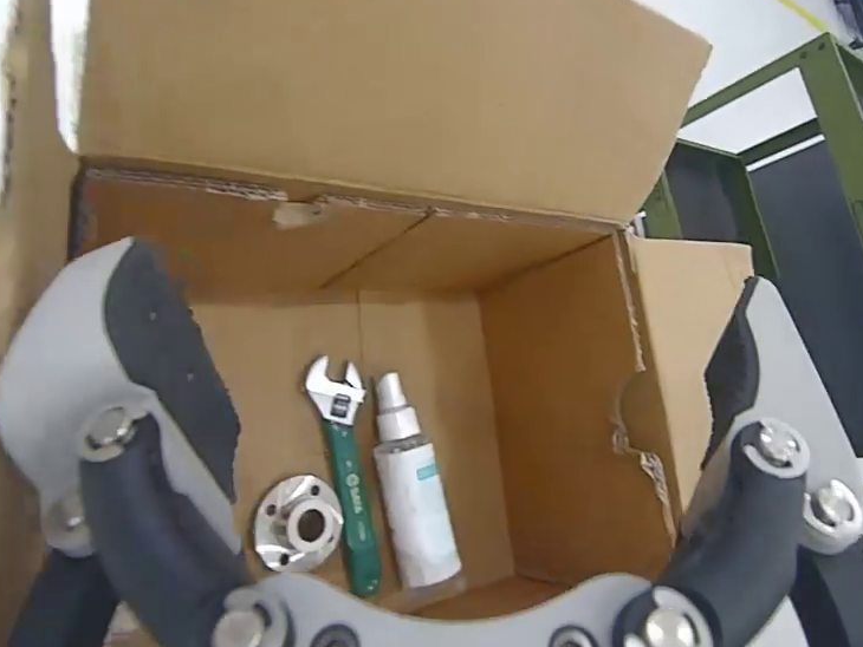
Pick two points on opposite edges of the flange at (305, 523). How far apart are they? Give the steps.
Real span ≈ 5.3 cm
Edges: (252, 523), (342, 523)
Span in pixels = 342 - 252 = 90 px
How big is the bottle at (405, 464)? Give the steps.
Real span ≈ 13.3 cm
Edges: (384, 374), (434, 585)
Span in pixels = √((434 - 384)² + (585 - 374)²) = 217 px
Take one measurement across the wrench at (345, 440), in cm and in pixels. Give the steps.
Real span ≈ 15.1 cm
Edges: (327, 358), (380, 589)
Span in pixels = √((380 - 327)² + (589 - 358)²) = 237 px
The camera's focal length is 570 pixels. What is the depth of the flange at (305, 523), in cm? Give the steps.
Depth = focal length × real span / span in pixels = 570 × 5.3 / 90 = 33.6 cm
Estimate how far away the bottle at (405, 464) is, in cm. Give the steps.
Depth = focal length × real span / span in pixels = 570 × 13.3 / 217 = 34.9 cm
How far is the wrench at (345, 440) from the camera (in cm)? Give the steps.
Depth = focal length × real span / span in pixels = 570 × 15.1 / 237 = 36.3 cm
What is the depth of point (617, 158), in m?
0.33
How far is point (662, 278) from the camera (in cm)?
36.8
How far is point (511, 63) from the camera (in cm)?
26.2
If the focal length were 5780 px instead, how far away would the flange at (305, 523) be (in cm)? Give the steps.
Depth = focal length × real span / span in pixels = 5780 × 5.3 / 90 = 340.4 cm
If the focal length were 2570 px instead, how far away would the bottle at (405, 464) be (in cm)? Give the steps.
Depth = focal length × real span / span in pixels = 2570 × 13.3 / 217 = 157.5 cm
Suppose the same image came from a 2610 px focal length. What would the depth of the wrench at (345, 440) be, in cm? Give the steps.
Depth = focal length × real span / span in pixels = 2610 × 15.1 / 237 = 166.3 cm
